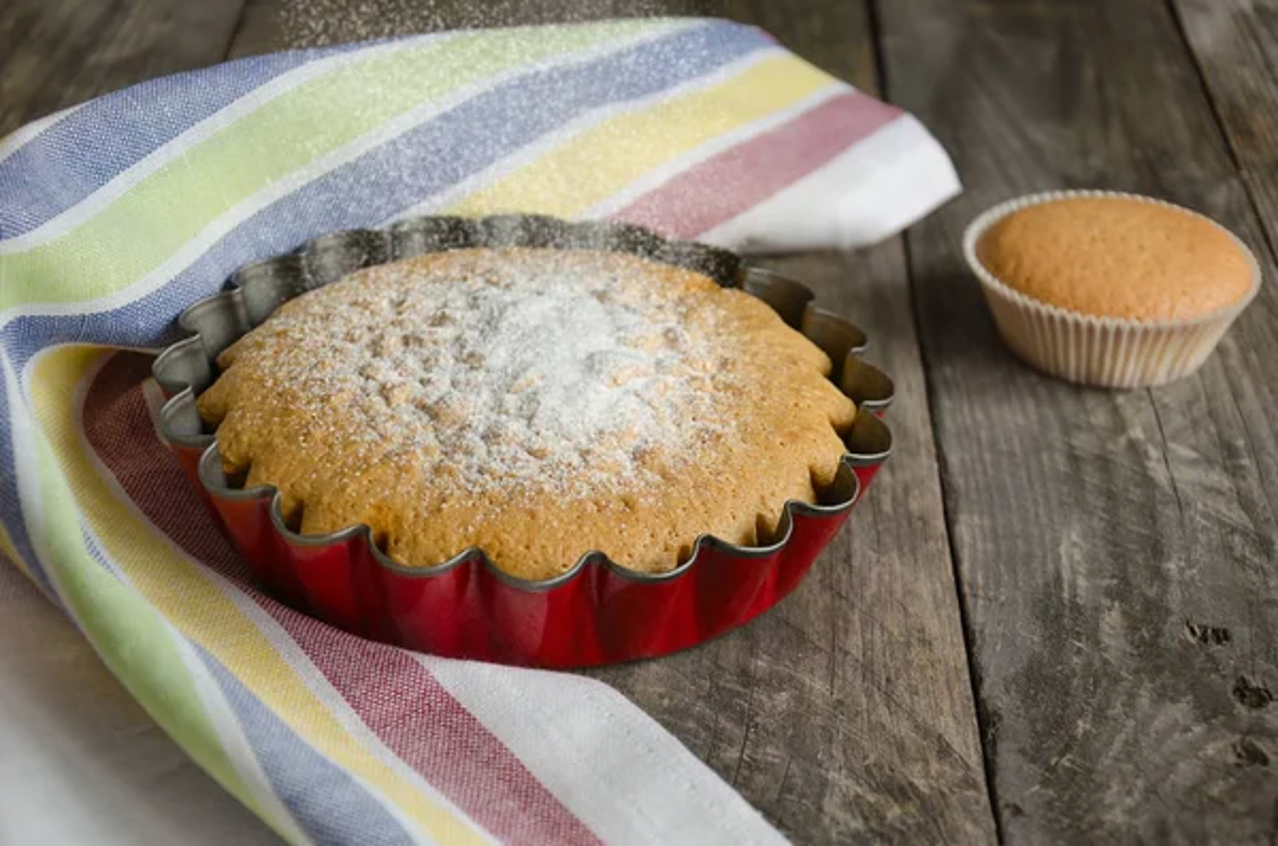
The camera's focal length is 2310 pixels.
> What is the distance between the scalloped metal pan edge @ <548, 241> and the baking tin @ <467, 580>, measured point to point?
(A) 5.5 inches
(B) 10.6 inches
A
> What is the distance between the spot at <1014, 708> and the white paper cupcake liner @ <1095, 333>, measured point to point?
(A) 2.4 inches
(B) 4.9 inches
B
> What is the distance between the spot at <69, 727> and the spot at <5, 303>, measured point to point?
(A) 2.2 inches
(B) 0.7 inches
(C) 1.2 inches
(D) 3.8 inches
D
> Determine whether the white paper cupcake liner @ <1095, 333> is located at a distance greater than 30 inches from the camera.
(A) No
(B) Yes
A
> Is distance camera to the baking tin @ <467, 580> smaller than 9.9 inches?
(A) No
(B) Yes
A
